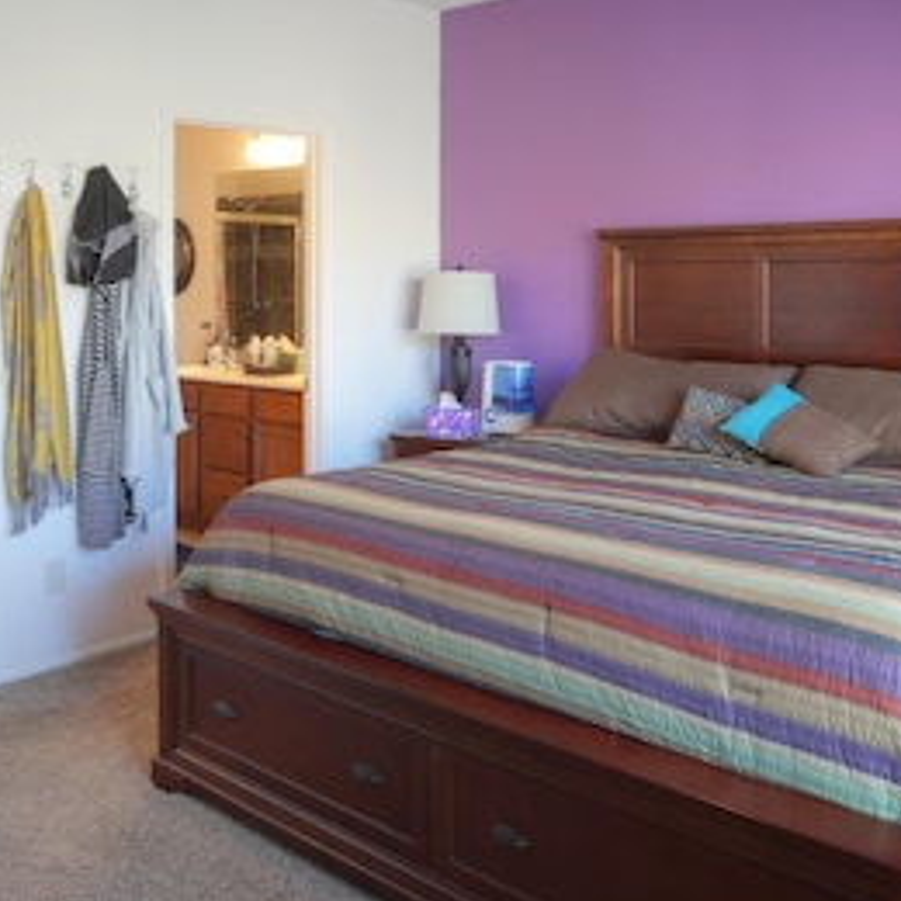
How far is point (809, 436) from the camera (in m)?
3.391
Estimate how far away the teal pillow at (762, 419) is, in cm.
359.2
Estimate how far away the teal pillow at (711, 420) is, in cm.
374.2
